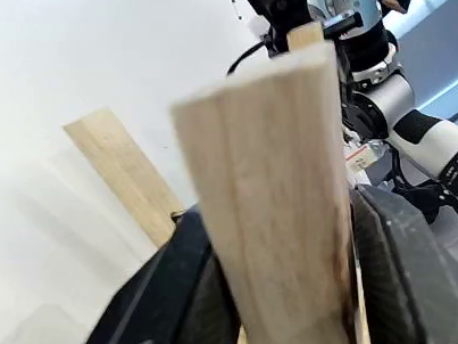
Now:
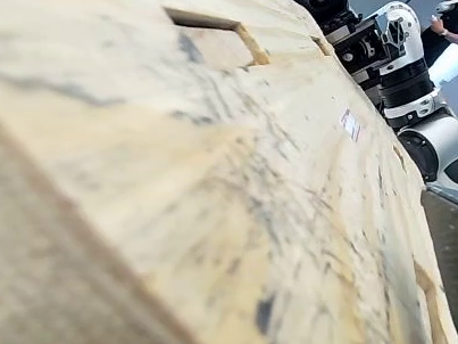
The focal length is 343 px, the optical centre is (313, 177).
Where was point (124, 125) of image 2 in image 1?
out of view
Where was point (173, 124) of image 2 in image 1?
out of view
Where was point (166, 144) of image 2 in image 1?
out of view
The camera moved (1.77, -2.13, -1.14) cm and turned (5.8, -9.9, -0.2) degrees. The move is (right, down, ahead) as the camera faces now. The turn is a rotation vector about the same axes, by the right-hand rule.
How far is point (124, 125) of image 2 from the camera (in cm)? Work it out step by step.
Match in image 1: out of view, so can't triangulate
Depth ≈ 3.9 cm
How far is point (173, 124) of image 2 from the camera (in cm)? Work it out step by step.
Match in image 1: out of view, so can't triangulate
Depth ≈ 4.6 cm
